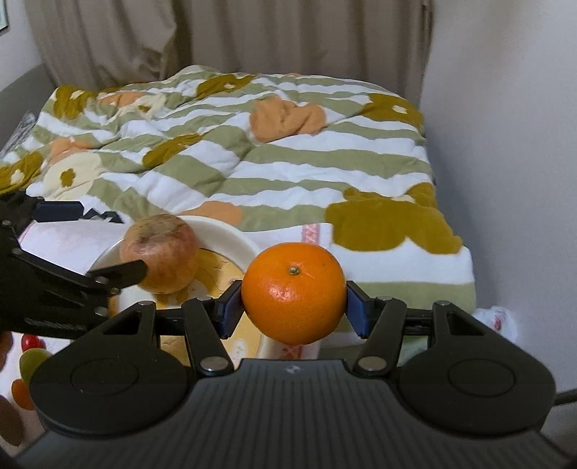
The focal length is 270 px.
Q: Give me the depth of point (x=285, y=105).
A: 769 millimeters
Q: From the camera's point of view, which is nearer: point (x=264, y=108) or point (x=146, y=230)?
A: point (x=146, y=230)
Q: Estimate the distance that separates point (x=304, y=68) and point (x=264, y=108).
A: 577 millimeters
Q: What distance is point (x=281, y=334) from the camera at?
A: 113 millimeters
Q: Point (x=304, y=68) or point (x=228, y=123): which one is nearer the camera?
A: point (x=228, y=123)
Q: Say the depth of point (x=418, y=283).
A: 334 millimeters
